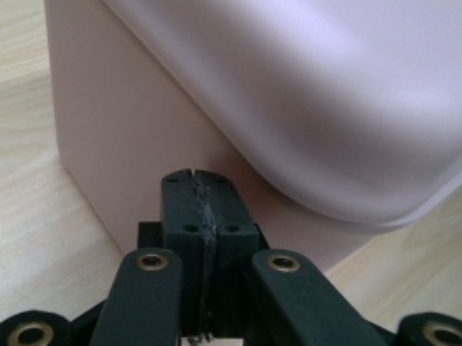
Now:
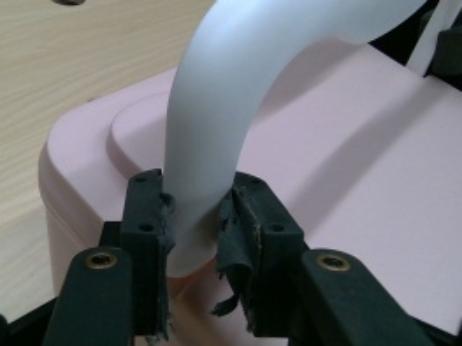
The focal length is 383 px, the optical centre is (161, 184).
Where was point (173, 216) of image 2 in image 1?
moved
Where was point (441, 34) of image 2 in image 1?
out of view
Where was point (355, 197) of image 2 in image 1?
out of view
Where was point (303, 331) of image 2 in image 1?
on the gripper
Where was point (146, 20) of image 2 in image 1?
out of view
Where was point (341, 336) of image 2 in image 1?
on the gripper
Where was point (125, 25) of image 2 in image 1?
out of view
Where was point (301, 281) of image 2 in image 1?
on the gripper
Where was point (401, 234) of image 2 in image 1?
out of view
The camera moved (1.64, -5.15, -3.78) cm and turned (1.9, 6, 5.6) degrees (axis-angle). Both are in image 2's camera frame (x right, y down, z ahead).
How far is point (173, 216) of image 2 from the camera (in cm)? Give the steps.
Same point in image 1: it moved, so can't triangulate
Depth by eye ≈ 9.2 cm
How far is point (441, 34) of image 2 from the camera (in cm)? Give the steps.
Same point in image 1: out of view, so can't triangulate
Depth by eye ≈ 19.6 cm
